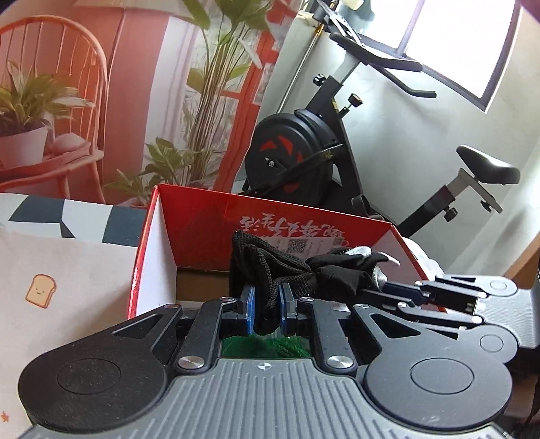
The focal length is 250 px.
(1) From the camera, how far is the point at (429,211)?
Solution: The depth is 0.665 m.
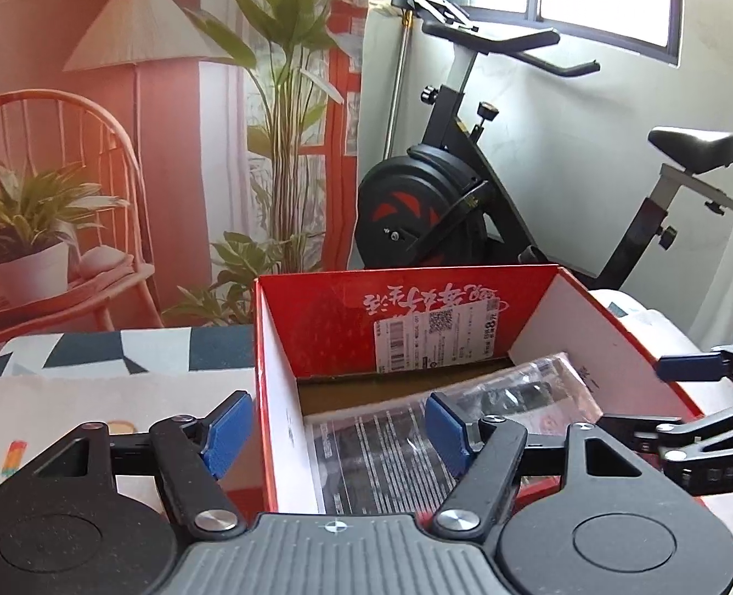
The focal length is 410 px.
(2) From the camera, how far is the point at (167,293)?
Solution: The depth is 0.654 m.
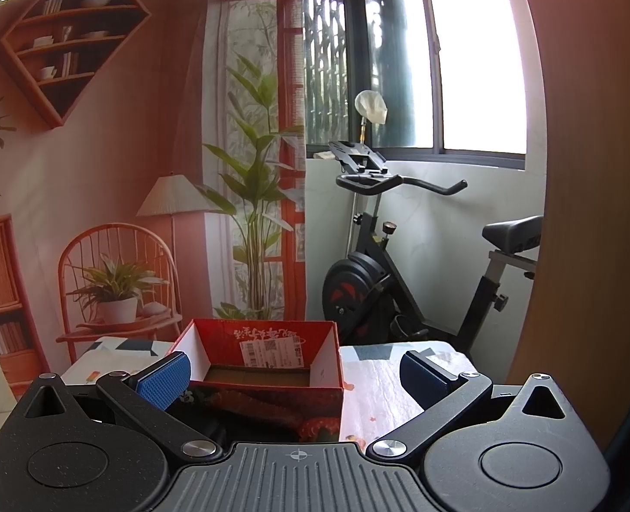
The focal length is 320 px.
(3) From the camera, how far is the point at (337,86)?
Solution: The depth is 1.896 m.
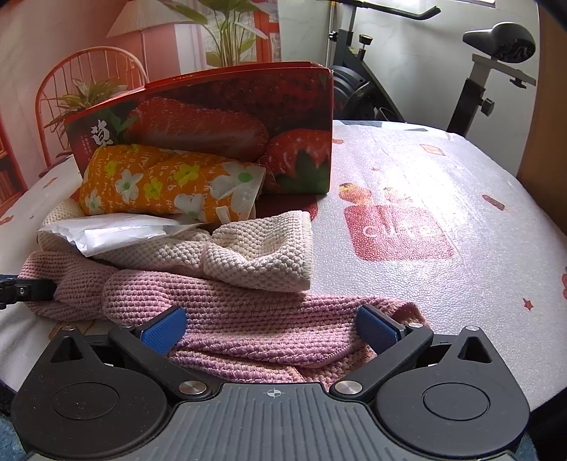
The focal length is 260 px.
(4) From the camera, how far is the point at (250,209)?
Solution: The depth is 0.211 m.
